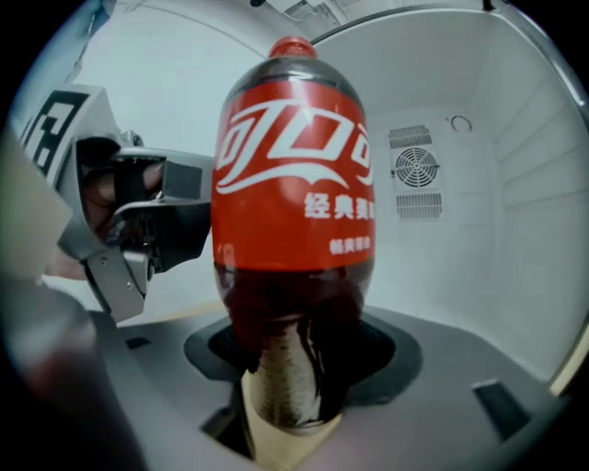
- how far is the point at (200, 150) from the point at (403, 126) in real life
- 25.0 in.
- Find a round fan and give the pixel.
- (415, 167)
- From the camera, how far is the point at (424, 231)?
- 8.3 in.
